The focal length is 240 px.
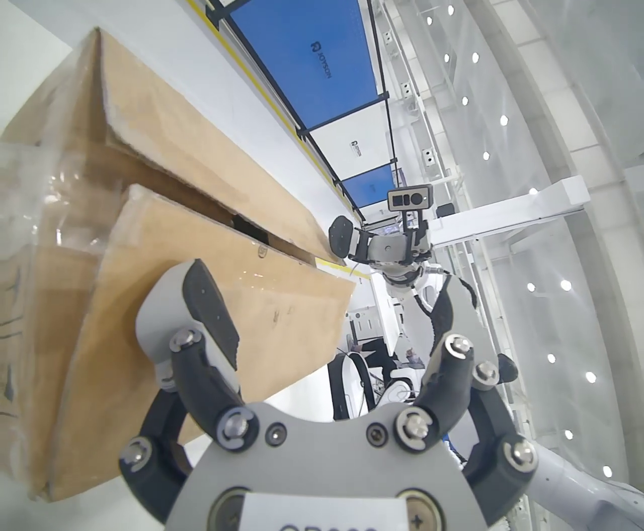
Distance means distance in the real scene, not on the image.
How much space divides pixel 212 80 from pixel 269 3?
76.0 cm

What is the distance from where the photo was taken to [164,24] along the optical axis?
1.157 meters

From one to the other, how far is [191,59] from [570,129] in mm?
7777

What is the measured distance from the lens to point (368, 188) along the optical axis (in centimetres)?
434.9

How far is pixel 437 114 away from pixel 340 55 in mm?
7485

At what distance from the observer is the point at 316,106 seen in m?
2.550

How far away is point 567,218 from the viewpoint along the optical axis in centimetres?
573.3

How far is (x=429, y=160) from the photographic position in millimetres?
7789

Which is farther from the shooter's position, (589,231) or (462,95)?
(462,95)

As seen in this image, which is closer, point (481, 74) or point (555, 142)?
point (555, 142)

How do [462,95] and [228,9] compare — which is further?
[462,95]

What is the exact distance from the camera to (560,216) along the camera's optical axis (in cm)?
553.7

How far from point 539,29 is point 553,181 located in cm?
394.0

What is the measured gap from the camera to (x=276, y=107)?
240.4cm

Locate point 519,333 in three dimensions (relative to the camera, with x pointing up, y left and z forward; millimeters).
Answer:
(-2223, -6237, 7595)

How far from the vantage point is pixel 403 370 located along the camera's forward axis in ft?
6.262

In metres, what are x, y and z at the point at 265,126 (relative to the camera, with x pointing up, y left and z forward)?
(1.222, 0.555, 2.083)
